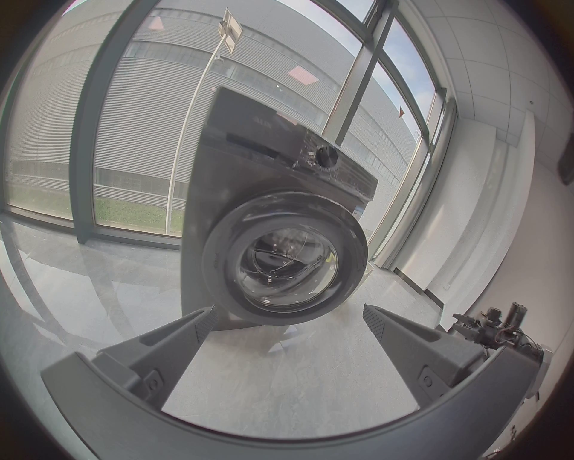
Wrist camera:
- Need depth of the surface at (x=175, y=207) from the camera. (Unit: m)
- 0.844 m.
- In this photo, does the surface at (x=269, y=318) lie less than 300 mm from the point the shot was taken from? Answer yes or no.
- No.
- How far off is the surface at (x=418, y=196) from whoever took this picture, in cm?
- 171.2 cm.
